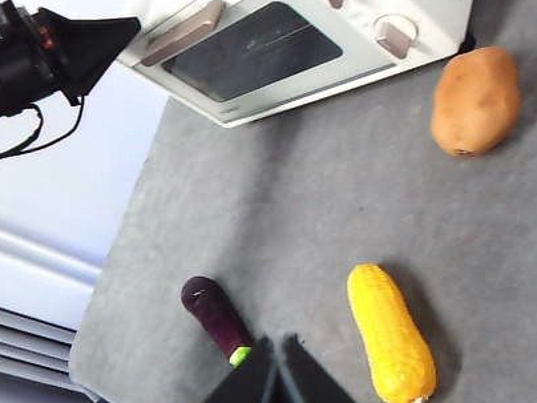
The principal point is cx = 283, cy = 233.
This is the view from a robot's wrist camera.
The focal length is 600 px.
Taking the point where the gripper's fingers meet when closed as the origin, give the x, y, z location of the bright yellow corn cob in millimeters along the camera axes, x right, y down, z forward. (85, 74, 291)
State the position of the potato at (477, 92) relative to the fingertips of the gripper as x, y, z values in millimeters, with the camera axes being x right, y down, z forward. (147, -132, 319)
